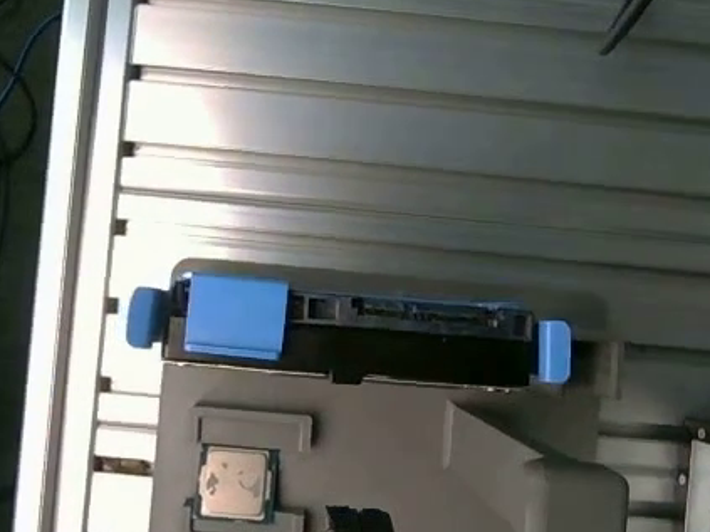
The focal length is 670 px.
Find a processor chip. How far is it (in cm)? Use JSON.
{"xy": [235, 482], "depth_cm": 31.5}
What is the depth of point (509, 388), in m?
0.180
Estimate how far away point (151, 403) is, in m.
0.332
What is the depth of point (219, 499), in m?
0.313
